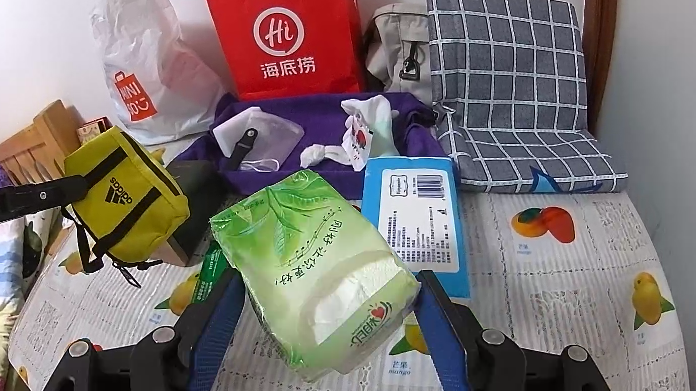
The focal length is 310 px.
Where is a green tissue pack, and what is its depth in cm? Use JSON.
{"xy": [329, 289], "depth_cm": 10.1}
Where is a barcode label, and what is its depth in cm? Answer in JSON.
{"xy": [430, 184], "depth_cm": 27.6}
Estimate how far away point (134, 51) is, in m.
0.404
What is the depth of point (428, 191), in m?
0.271
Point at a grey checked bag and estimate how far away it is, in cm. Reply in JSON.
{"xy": [508, 69], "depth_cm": 36.4}
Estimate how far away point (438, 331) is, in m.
0.085
